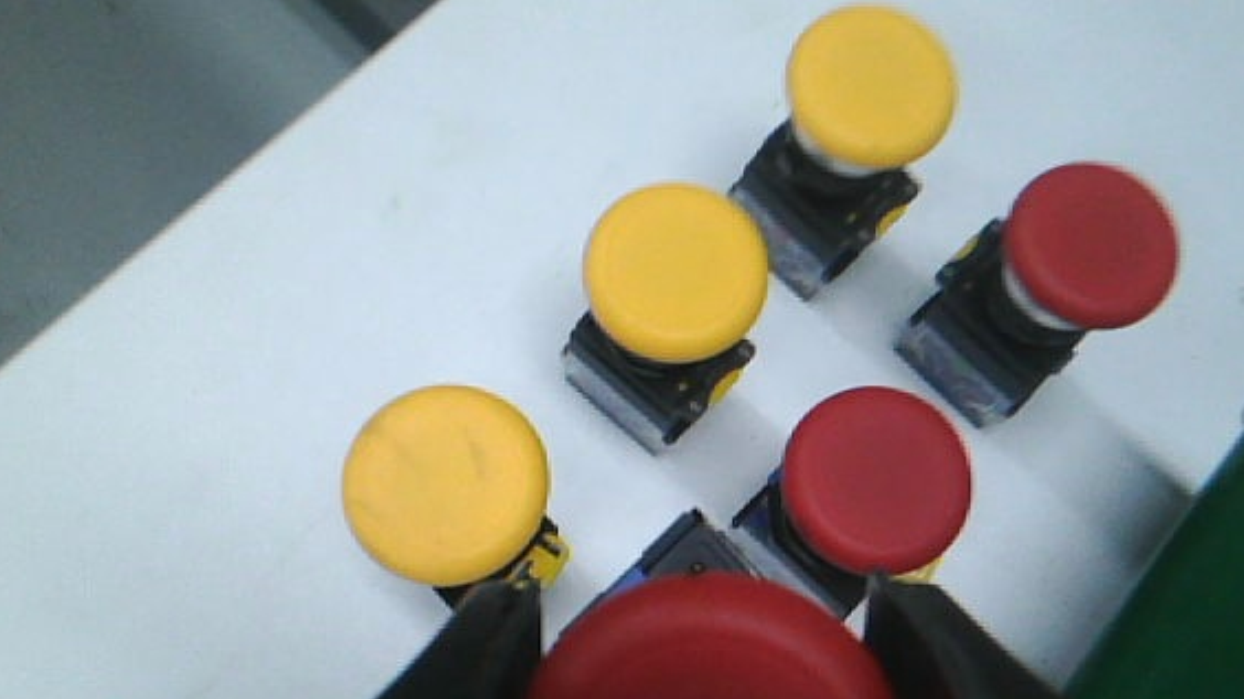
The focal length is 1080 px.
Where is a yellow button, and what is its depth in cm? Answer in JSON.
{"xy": [676, 256], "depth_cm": 21.9}
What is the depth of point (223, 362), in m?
0.278
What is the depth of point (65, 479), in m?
0.265
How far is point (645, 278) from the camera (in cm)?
21.7
